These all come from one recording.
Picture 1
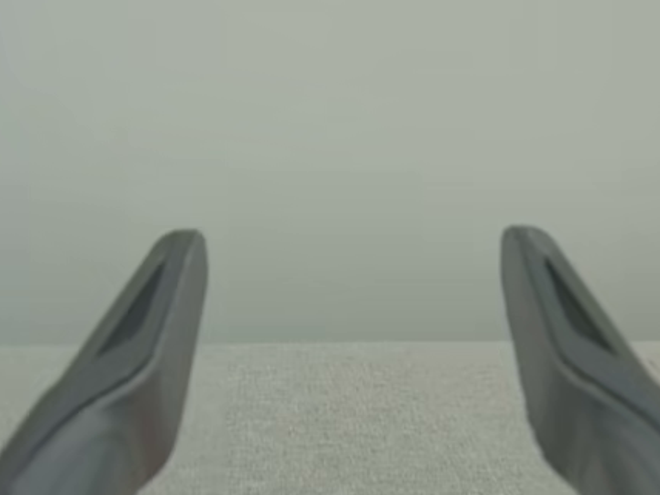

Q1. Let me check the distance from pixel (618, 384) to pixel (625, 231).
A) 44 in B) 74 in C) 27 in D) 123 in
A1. C)

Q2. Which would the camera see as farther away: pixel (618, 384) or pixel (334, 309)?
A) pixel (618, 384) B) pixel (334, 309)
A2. B)

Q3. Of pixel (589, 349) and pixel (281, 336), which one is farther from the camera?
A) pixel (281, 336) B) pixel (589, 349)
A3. A)

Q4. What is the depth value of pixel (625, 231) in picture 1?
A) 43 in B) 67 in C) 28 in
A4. C)

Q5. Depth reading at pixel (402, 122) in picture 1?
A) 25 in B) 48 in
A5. A)

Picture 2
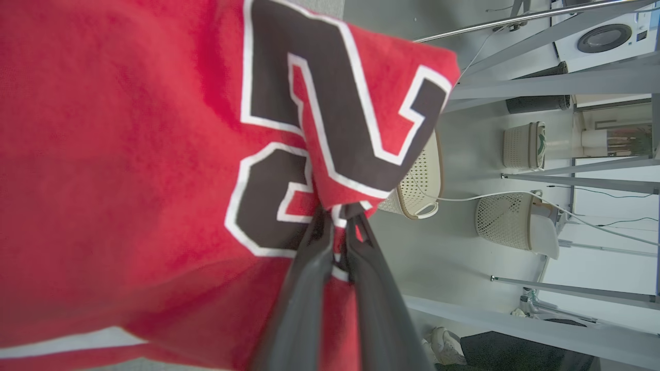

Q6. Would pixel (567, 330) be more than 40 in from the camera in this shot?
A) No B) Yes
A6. A)

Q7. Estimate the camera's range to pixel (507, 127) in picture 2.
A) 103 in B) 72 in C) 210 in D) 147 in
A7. B)

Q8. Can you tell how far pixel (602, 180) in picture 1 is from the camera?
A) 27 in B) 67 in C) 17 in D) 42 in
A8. A)

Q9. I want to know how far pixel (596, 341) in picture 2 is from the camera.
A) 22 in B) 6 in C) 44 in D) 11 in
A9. A)

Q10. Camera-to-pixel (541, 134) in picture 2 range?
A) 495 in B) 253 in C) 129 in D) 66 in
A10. D)

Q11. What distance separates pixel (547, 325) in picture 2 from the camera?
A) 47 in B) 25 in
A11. B)

